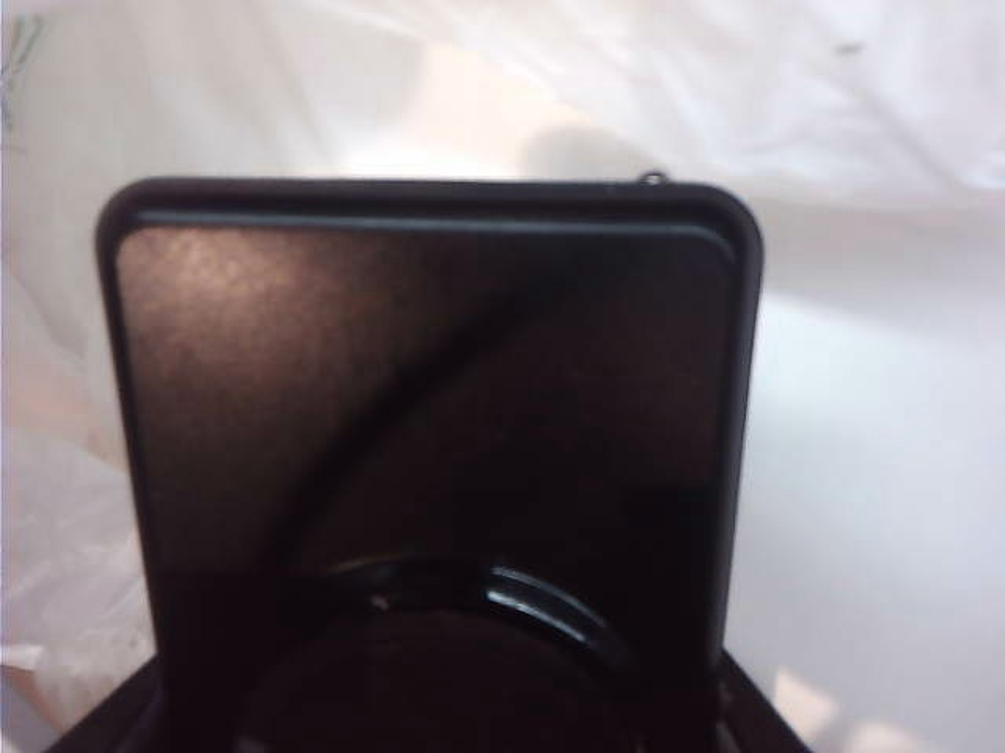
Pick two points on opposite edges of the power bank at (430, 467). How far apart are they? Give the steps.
Actual size: about 7.0 cm
Opposite edges: (131, 465), (739, 470)
Size in the image = sqrt((739 - 131)^2 + (470 - 465)^2) = 608 px
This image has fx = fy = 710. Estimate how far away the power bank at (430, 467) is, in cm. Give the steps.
Depth = focal length * actual size / size in the image = 710 * 7.0 / 608 = 8.2 cm
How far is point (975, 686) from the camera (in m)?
0.145
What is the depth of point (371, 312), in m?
0.078
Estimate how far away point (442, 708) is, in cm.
8.2
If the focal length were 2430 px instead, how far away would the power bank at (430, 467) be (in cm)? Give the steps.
Depth = focal length * actual size / size in the image = 2430 * 7.0 / 608 = 28.0 cm
